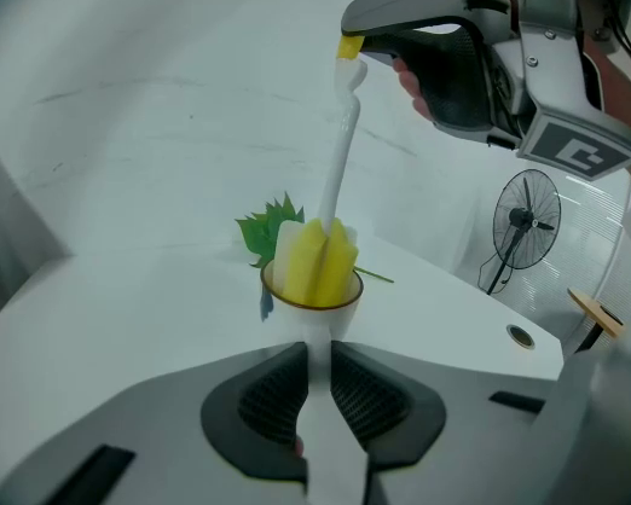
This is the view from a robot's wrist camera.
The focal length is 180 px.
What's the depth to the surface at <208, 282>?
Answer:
27.7 cm
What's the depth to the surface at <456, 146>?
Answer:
73.1 cm
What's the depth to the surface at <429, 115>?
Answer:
10.0 cm
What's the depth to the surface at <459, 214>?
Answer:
107.8 cm
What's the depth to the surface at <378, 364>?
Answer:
7.2 cm
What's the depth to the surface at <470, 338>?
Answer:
23.2 cm
